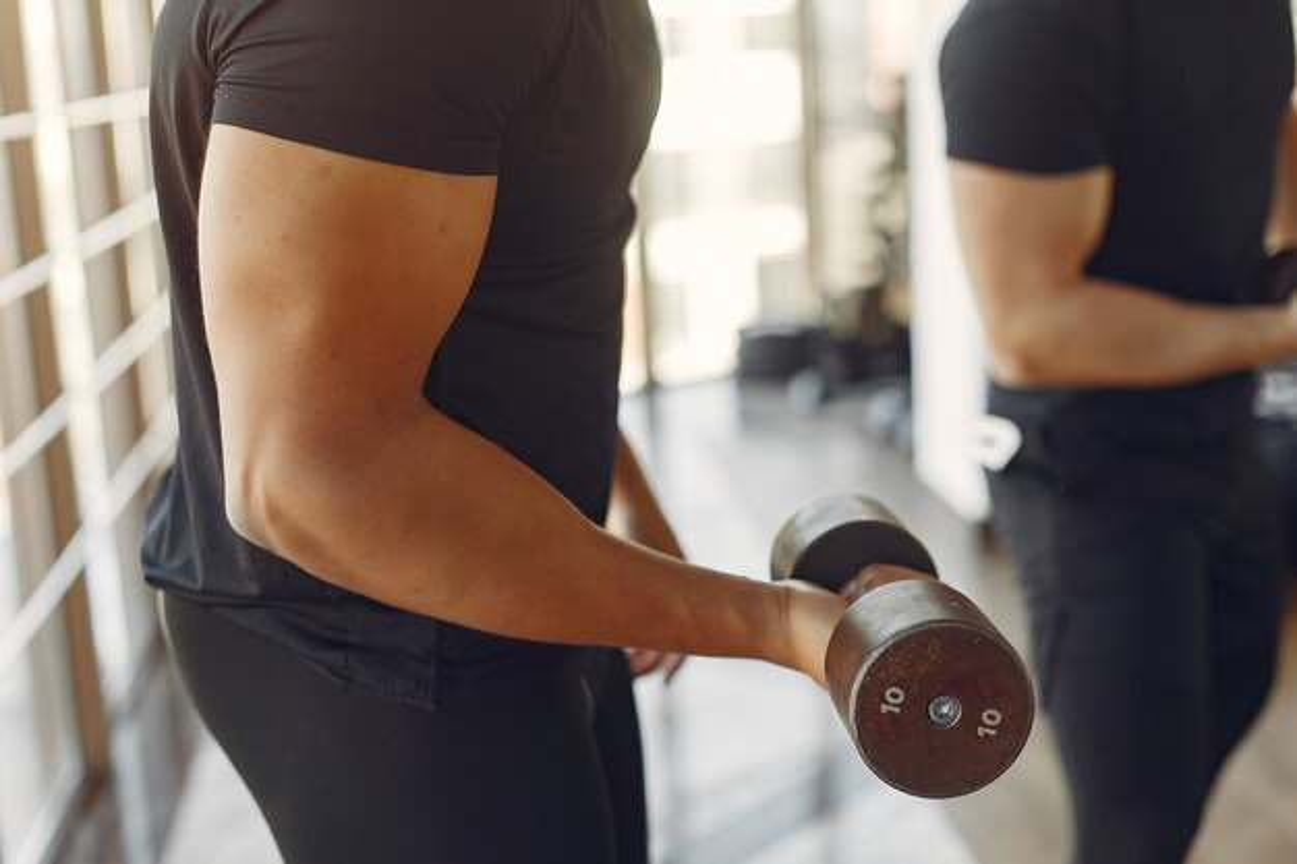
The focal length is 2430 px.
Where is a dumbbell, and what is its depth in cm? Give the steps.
Position in the image: (908, 655)
Opposite edges: (815, 502), (987, 782)
Size in pixels = sqrt((987 - 815)^2 + (782 - 502)^2) = 329 px
Real size: about 16.5 cm
Depth = focal length * real size / size in pixels = 2430 * 16.5 / 329 = 121.9 cm
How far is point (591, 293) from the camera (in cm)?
138.0
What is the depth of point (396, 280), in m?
1.186
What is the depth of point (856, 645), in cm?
121.7
